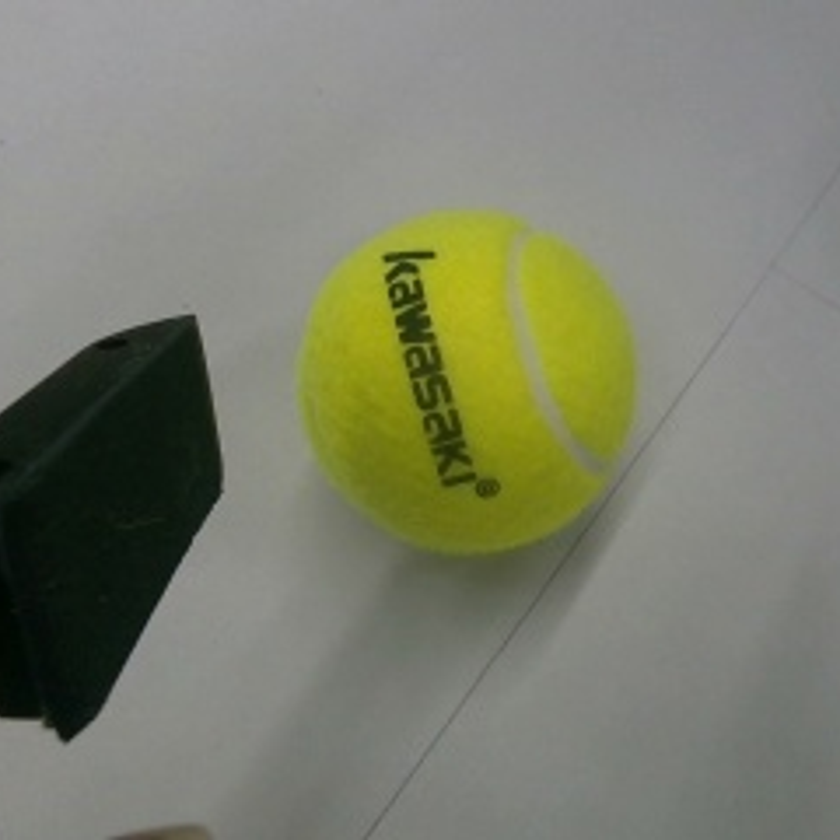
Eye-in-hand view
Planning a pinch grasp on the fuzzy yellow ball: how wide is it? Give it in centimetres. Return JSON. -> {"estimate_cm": 6}
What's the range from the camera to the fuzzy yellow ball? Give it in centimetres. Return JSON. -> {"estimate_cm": 12}
